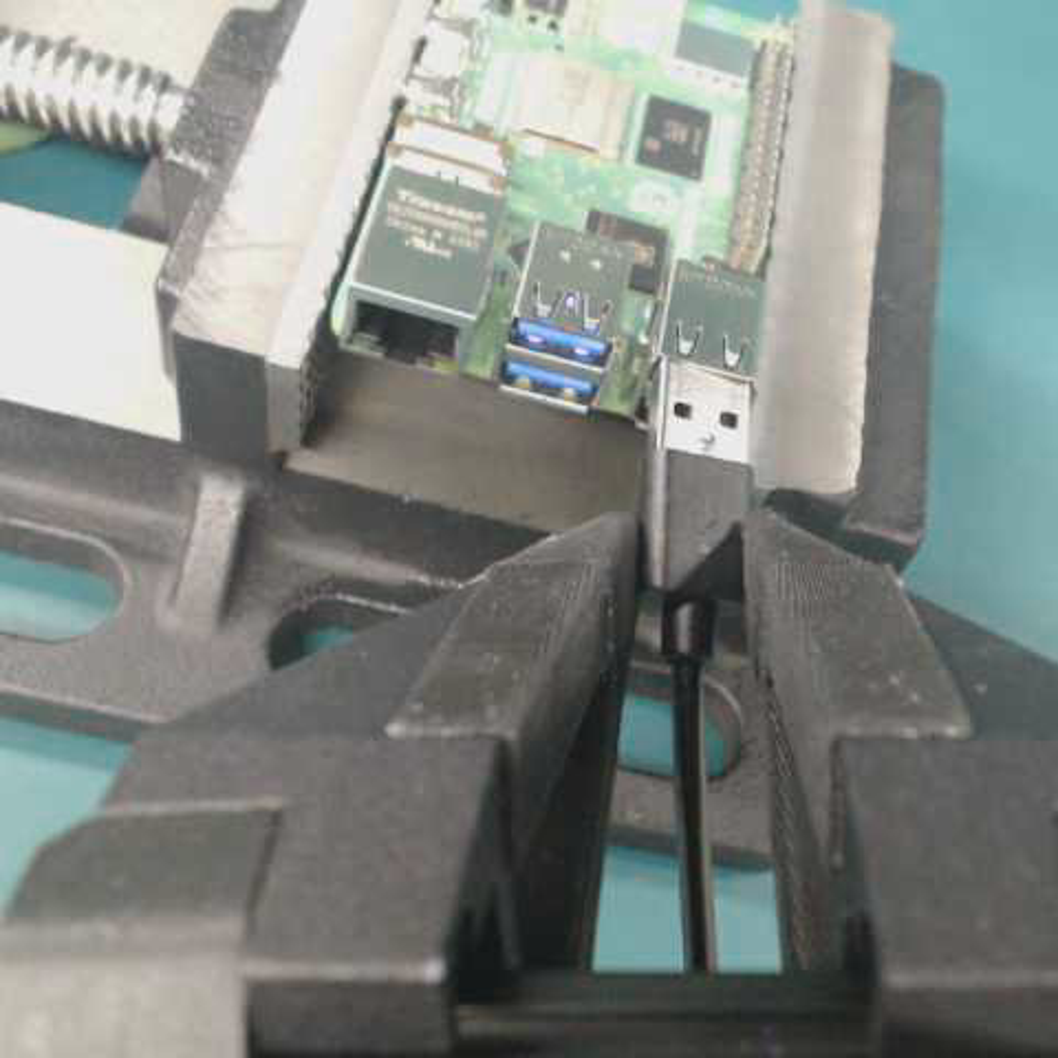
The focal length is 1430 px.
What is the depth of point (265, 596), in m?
0.22
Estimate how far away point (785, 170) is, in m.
0.23
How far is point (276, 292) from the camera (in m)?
0.19
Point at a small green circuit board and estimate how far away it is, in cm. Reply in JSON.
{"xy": [600, 120], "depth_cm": 22.5}
